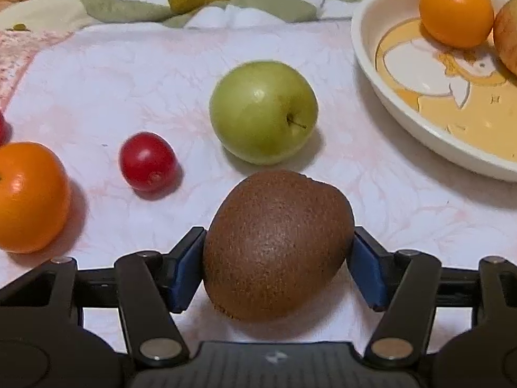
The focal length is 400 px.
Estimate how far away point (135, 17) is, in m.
0.64
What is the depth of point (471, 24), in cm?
24.9
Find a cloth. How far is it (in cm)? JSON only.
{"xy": [143, 65], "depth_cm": 27.2}
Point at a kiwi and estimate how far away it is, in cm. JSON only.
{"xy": [278, 245], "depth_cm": 11.5}
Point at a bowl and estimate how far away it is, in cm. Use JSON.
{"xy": [481, 160], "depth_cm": 17.3}
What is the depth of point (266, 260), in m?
0.11
